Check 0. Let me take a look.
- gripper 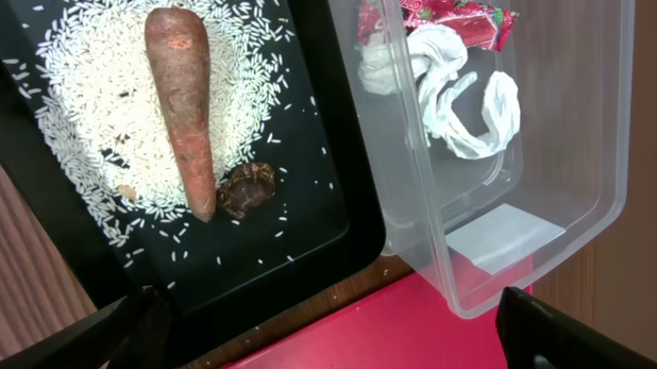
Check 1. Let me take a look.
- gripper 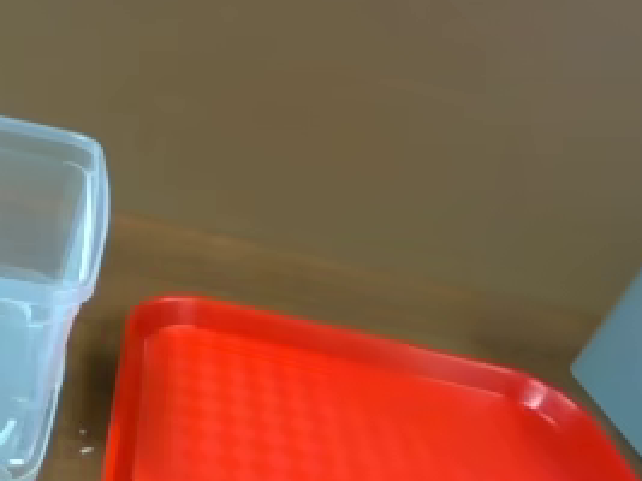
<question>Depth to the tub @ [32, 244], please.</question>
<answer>17.1 inches</answer>
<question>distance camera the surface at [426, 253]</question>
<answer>26.4 inches</answer>
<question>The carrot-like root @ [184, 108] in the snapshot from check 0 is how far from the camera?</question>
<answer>7.6 inches</answer>
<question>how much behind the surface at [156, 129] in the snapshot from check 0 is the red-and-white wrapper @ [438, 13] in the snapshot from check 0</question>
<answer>1.4 inches</answer>
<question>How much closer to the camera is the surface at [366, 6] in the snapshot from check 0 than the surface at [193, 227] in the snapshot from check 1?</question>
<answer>14.8 inches</answer>
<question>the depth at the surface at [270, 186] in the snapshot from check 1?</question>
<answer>24.3 inches</answer>
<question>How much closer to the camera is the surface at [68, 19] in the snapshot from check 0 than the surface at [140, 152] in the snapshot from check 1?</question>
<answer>15.6 inches</answer>
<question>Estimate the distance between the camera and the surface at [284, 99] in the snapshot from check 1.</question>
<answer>23.2 inches</answer>
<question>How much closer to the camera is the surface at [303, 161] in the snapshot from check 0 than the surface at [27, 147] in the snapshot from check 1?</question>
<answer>5.8 inches</answer>
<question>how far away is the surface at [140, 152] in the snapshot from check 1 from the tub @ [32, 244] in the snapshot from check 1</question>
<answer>6.6 inches</answer>
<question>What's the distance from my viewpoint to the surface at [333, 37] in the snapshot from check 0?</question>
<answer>8.4 inches</answer>
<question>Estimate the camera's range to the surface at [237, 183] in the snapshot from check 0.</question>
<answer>8.9 inches</answer>
